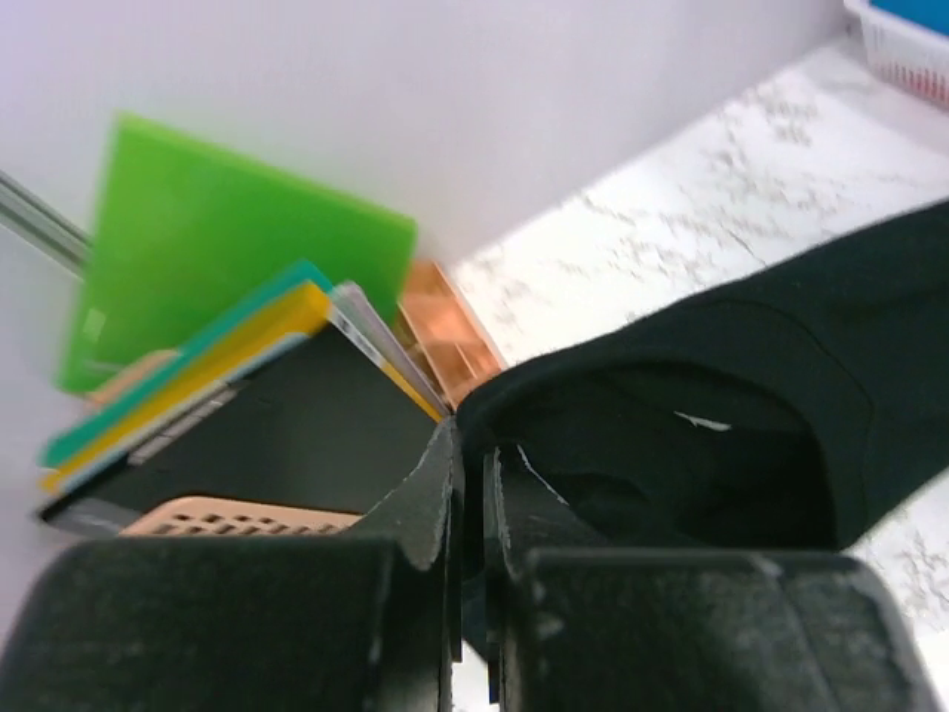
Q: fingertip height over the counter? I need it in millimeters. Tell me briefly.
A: The fingertips are 444 mm off the counter.
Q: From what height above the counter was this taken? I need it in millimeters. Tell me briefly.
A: The camera is 571 mm above the counter.
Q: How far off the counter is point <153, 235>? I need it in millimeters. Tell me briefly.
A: Relative to the counter, the height of point <153, 235> is 319 mm.
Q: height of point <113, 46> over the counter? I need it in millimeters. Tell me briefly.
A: Relative to the counter, the height of point <113, 46> is 428 mm.
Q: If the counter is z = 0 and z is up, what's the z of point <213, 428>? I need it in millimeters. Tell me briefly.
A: Point <213, 428> is 305 mm above the counter.
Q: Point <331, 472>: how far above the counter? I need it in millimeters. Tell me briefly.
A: Point <331, 472> is 192 mm above the counter.
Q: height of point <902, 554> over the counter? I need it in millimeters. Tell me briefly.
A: Measured up from the counter, point <902, 554> is at 0 mm.
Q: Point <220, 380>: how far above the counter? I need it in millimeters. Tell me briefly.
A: Measured up from the counter, point <220, 380> is at 319 mm.
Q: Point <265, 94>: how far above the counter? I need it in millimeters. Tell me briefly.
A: Measured up from the counter, point <265, 94> is at 330 mm.
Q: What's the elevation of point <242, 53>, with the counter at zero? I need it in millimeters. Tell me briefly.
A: Measured up from the counter, point <242, 53> is at 370 mm.
